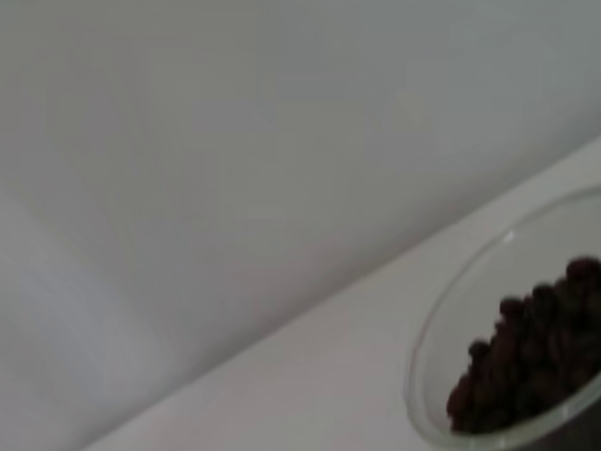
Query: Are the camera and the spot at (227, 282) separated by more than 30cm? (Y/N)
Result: Y
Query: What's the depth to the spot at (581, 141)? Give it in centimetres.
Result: about 44.6cm
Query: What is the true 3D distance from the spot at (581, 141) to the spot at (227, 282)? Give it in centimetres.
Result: about 26.3cm
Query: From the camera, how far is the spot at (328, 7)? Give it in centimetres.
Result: about 43.9cm
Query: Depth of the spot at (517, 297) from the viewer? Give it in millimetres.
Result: about 244mm
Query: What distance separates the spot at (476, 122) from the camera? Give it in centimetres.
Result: about 45.8cm
